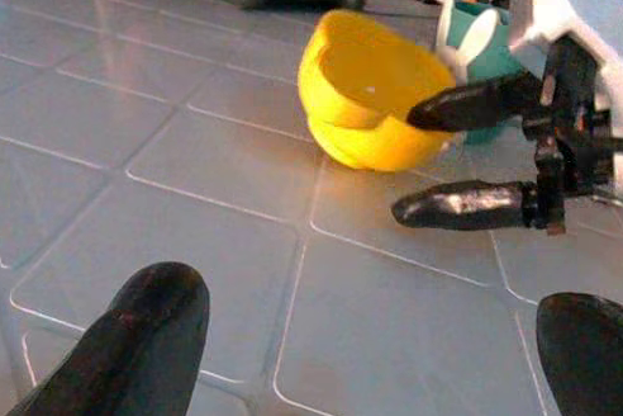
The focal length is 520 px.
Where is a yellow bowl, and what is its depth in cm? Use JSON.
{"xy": [367, 91], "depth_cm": 32.2}
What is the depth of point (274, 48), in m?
0.496
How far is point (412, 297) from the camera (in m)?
0.237
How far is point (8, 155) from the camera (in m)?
0.264
